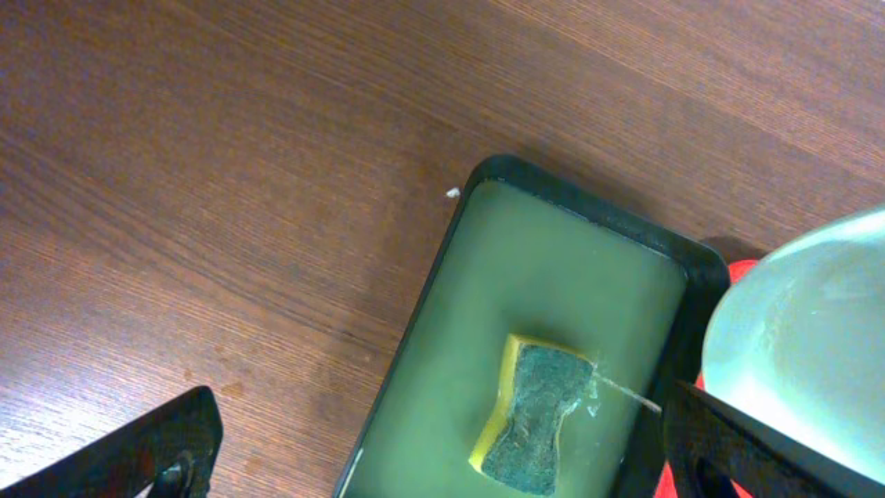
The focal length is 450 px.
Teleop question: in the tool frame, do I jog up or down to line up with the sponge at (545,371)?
down
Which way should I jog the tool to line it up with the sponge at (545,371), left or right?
right
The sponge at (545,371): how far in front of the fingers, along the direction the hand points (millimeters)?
about 156 mm
